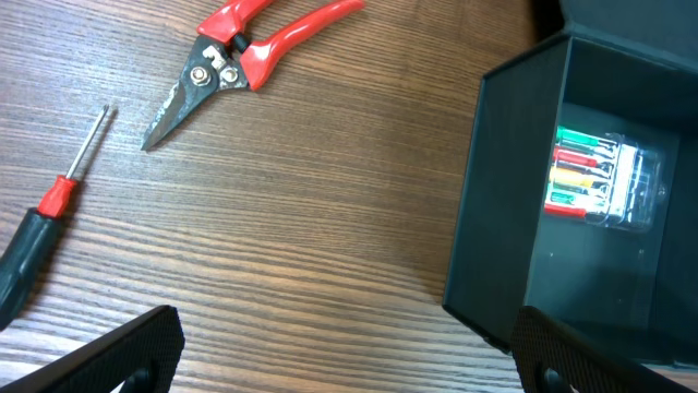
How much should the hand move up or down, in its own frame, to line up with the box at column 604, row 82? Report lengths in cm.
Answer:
The gripper's vertical error to the box at column 604, row 82, expressed in its own frame, is 4 centimeters up.
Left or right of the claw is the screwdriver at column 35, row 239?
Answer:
The answer is left.
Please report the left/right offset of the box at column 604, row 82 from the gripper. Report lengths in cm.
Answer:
Something like 17 centimeters right.
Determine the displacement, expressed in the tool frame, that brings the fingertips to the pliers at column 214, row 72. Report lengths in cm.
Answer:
It's 8 centimeters left, 5 centimeters up and 16 centimeters forward.
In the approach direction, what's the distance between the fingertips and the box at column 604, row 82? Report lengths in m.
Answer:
Around 0.18 meters forward.
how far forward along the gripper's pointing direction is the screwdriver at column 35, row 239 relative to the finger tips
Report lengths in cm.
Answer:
10 centimeters along the approach axis.
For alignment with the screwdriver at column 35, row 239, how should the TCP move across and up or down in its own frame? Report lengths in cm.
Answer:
It's 18 centimeters left and 4 centimeters down.
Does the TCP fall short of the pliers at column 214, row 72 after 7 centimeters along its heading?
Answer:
Yes
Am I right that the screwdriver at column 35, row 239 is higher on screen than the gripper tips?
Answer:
Yes.
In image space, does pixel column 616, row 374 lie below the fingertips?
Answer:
Yes.
